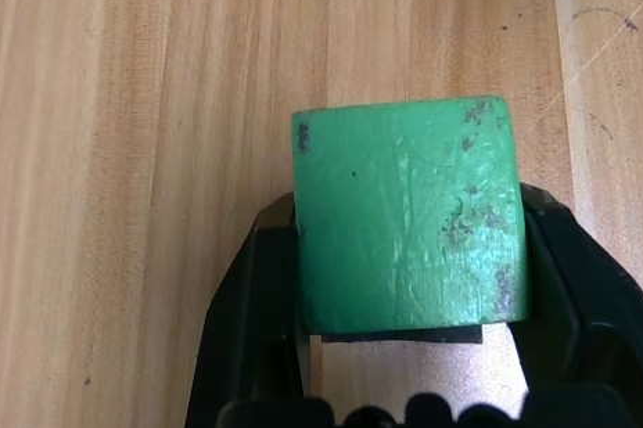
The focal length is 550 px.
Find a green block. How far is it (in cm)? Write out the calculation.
Pixel: (410, 208)
Opposite edges: (297, 224), (521, 207)
Size in pixels = sqrt((521 - 297)^2 + (224 - 207)^2) = 225 px
True size ≈ 4.0 cm
Distance = focal length * true size / size in pixels = 550 * 4.0 / 225 = 9.8 cm
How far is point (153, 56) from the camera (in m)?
0.19
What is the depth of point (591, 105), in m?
0.18
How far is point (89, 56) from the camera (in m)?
0.20
